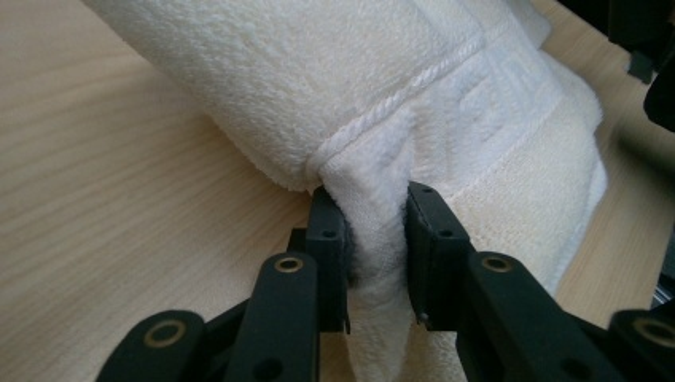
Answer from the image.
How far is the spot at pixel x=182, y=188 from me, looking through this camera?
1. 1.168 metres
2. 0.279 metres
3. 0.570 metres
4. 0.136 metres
4.
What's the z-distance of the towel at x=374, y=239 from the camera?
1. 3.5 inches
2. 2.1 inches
1.
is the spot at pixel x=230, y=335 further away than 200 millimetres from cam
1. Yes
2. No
2.
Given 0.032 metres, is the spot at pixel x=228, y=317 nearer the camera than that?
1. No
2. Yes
1.
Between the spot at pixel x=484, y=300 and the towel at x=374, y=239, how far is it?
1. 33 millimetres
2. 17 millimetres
1.
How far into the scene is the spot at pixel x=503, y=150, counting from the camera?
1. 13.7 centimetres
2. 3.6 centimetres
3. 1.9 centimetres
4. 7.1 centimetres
1.
